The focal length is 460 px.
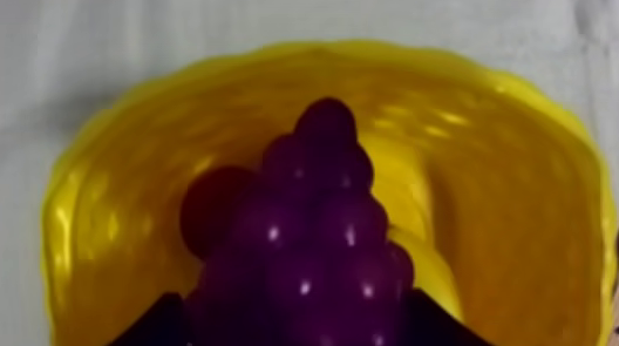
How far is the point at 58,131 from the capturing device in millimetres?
252

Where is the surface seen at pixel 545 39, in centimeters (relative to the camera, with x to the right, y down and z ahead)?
(13.8, -7.8, 23.0)

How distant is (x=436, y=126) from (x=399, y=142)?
3.9 centimetres

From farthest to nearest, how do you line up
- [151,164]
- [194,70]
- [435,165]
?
[435,165]
[151,164]
[194,70]

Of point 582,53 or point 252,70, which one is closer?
point 252,70

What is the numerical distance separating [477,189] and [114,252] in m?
0.160

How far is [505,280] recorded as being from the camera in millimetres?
190

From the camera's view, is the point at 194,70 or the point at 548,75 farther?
the point at 548,75

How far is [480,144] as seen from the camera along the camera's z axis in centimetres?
17.9

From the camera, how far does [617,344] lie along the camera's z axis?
21.4cm

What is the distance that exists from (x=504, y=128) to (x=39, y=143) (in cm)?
26.3

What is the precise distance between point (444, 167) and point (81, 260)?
168 mm

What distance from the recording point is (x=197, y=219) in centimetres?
19.8

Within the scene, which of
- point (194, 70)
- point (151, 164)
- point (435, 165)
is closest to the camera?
point (194, 70)

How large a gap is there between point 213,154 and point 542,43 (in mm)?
192

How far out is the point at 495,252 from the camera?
19.9 cm

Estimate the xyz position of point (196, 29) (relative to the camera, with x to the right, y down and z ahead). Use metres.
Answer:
(-0.064, -0.082, 0.244)

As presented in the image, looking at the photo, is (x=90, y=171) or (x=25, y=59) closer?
(x=90, y=171)

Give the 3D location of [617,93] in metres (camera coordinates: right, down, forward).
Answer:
(0.188, -0.049, 0.227)

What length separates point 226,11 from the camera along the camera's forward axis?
0.243 metres

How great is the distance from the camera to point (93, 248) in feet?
0.488

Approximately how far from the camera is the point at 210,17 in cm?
24.4

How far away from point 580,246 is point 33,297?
1.015 ft
